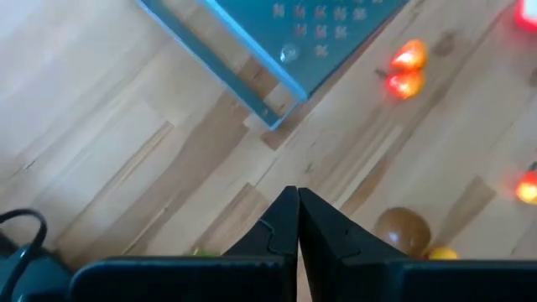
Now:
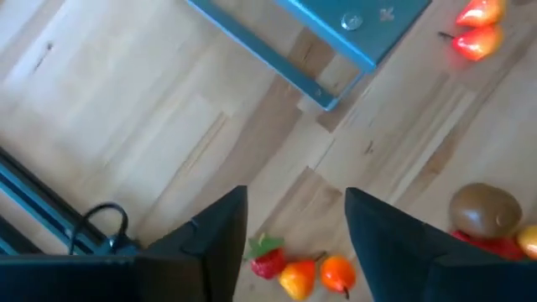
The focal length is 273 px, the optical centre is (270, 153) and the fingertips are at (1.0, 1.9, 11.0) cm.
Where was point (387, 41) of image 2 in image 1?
[319, 75]
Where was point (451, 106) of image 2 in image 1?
[383, 137]
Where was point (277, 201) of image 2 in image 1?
[215, 216]
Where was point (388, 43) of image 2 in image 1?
[320, 77]
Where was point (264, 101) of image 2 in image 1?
[211, 115]
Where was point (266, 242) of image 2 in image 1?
[201, 254]
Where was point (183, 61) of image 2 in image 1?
[130, 65]
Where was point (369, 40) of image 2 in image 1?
[304, 73]
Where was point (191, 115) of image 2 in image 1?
[133, 121]
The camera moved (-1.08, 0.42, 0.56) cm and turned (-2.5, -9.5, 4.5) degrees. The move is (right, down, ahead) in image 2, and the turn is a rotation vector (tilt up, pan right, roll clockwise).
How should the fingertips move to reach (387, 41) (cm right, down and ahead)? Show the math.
Same point in image 1: (319, 75)
Lens distortion: small
Corrected for the turn = (319, 75) rotated by (2.5, 9.5, -4.5) degrees = (361, 53)
Parallax in x = 361 - 387 = -26 px
Pixels from centre = 361 - 270 = 91 px
Depth = (focal length * move right - pixels from centre * move ahead) / parallax = (273 * (-1.08) - 91 * 0.56) / (-26) = (-294.84 - 50.96) / (-26) = -345.8 / (-26) = 13.3 cm
Right of the camera = (x - centre x) * depth / focal length = (387 - 270) * 13.3 / 273 = 5.7 cm
Down from the camera = (y - centre y) * depth / focal length = (41 - 153) * 13.3 / 273 = -5.5 cm
From the fingertips = (right, down, depth) - fingertips = (5.7, -5.5, 13.3) - (1.0, 1.9, 11.0) = (4.7, -7.4, 2.3) cm
Between the fingers? no
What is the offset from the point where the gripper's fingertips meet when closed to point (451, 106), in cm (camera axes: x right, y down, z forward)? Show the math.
Same point in image 1: (383, 137)
Lens distortion: small, but there's too little parallax to triangulate reliably
Estimated depth ~ 26.0 cm
Right of the camera ~ 17.5 cm
Down from the camera ~ -4.5 cm
From the fingertips = (right, down, depth) - fingertips = (17.5, -4.5, 26.0) - (1.0, 1.9, 11.0) = (16.5, -6.4, 15.0) cm
Between the fingers? no
